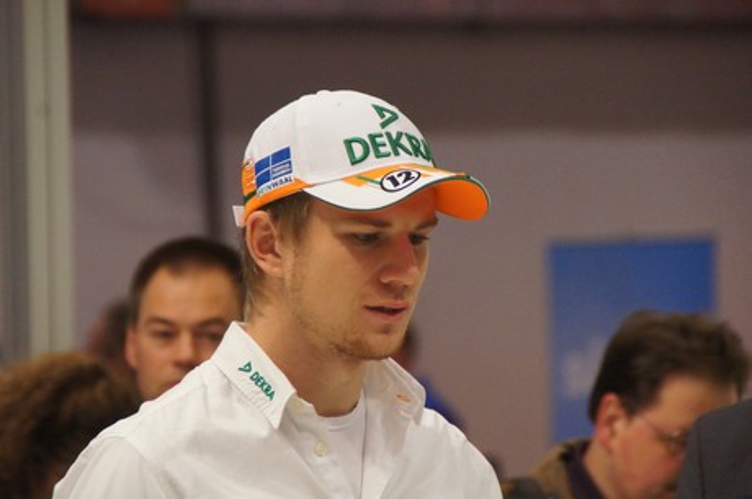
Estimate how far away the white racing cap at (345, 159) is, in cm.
610.0
